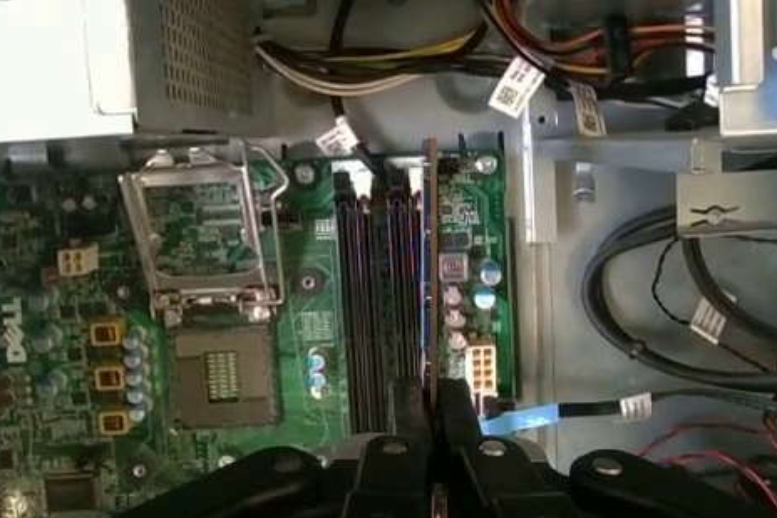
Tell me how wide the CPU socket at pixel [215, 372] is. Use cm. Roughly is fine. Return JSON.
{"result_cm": 4}
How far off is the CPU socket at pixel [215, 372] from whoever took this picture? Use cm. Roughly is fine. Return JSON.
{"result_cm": 27}
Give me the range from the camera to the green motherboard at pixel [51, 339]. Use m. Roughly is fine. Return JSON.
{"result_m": 0.27}
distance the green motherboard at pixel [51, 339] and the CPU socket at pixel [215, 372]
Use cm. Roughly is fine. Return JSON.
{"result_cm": 7}
